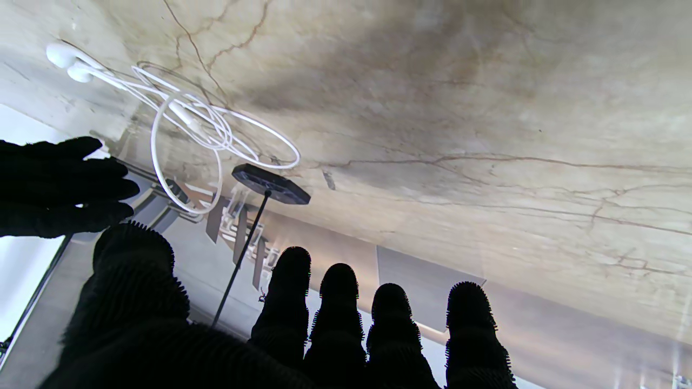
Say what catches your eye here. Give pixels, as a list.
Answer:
- coil (206,130)

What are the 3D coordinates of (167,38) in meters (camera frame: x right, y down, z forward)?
(-0.082, -0.080, 0.142)

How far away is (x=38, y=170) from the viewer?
0.743ft

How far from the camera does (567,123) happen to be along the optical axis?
0.100 meters

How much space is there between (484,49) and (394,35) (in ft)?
0.088

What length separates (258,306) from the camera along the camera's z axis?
646mm

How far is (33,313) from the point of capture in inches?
31.99

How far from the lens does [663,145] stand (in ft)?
0.304

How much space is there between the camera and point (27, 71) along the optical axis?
0.295m

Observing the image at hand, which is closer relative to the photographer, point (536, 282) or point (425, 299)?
point (536, 282)

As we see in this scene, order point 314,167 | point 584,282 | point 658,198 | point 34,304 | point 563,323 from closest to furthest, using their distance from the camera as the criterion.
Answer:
point 658,198 → point 314,167 → point 584,282 → point 563,323 → point 34,304

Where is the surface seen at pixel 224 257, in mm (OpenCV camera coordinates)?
(-281, 132, 736)

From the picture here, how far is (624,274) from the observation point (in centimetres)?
21.9

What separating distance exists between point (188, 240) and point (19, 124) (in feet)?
3.401

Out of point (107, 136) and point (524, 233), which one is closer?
point (524, 233)

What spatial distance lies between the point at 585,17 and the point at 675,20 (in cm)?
1.6

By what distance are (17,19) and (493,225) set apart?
1.157 feet

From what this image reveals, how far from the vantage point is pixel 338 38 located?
0.102 m
